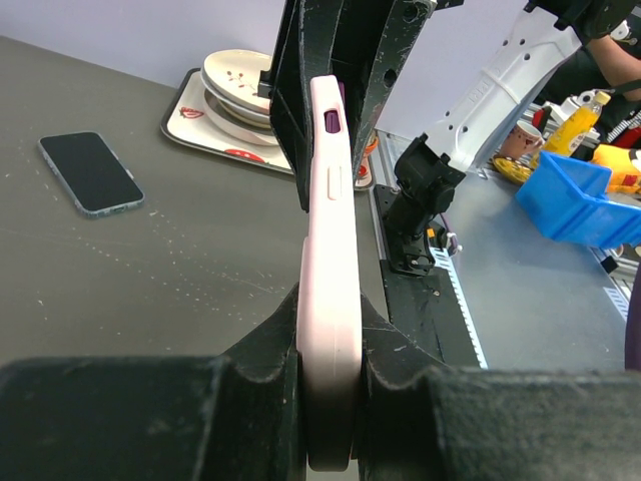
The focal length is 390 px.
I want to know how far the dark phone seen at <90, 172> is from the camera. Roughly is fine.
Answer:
Depth: 483mm.
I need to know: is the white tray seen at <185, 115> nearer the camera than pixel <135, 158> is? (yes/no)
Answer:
no
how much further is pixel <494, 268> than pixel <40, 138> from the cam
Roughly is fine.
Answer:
149mm.
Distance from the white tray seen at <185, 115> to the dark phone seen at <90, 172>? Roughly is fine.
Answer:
roughly 208mm
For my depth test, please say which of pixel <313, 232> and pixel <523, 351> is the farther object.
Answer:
Pixel <523, 351> lies farther out.
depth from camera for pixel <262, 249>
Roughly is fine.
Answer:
The depth is 507mm.
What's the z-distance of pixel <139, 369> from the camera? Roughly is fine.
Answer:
Somewhere near 35mm.
